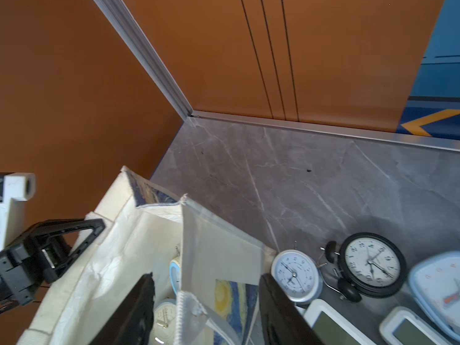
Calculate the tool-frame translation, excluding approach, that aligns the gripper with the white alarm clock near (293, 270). right 15 cm, down 22 cm
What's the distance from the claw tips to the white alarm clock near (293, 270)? approximately 32 cm
